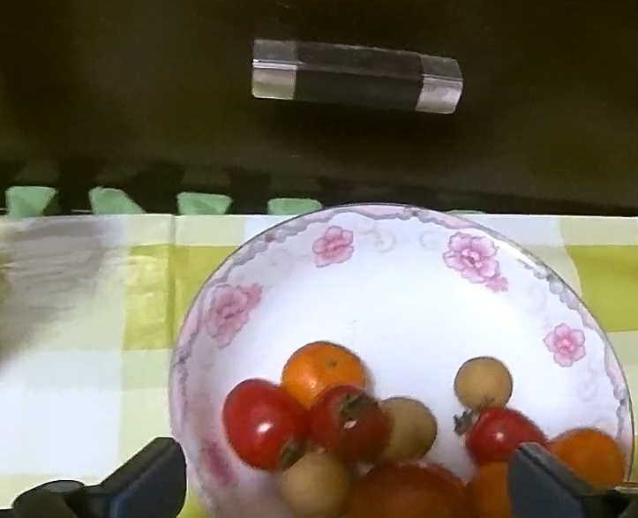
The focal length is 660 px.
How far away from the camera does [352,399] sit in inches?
8.64

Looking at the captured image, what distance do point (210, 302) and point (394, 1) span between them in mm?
147

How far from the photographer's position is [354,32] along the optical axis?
10.88 inches

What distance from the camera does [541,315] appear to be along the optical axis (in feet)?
0.94

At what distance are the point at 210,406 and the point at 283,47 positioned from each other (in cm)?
15.2

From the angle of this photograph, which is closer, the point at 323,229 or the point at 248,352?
the point at 248,352

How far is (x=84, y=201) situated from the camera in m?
0.33

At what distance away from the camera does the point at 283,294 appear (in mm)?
285

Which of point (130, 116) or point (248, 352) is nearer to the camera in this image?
point (248, 352)

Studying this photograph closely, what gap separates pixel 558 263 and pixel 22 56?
0.28m

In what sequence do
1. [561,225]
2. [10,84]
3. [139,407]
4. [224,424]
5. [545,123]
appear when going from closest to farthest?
[224,424] → [139,407] → [10,84] → [545,123] → [561,225]

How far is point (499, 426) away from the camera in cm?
23.8

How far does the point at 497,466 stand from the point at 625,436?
6.1cm

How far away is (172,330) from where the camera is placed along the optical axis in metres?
0.28

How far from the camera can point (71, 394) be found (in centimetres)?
25.8

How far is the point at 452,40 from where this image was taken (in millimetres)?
279

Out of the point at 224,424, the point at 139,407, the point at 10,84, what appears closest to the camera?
the point at 224,424

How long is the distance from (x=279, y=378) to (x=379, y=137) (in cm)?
12.8

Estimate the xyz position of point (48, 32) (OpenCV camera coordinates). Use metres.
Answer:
(-0.121, -0.102, 0.264)

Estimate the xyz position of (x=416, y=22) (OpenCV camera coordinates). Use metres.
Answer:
(0.042, -0.103, 0.273)

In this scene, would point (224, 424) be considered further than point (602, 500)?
Yes

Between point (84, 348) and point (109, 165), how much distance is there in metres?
0.10

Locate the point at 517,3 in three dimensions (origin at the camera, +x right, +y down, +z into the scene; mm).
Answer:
(85, -113, 265)
